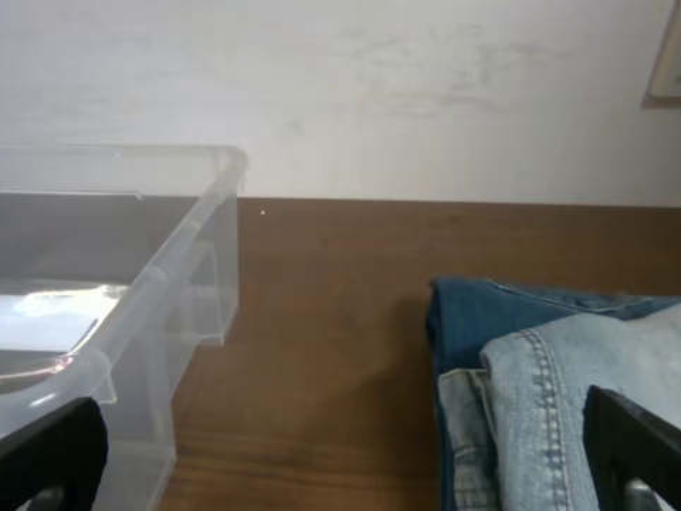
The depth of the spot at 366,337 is 378 millimetres.
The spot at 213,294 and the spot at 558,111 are 457 millimetres apart.
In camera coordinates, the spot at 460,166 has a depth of 596 millimetres.
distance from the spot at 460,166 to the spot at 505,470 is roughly 474 millimetres
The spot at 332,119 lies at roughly 578 millimetres from the camera.
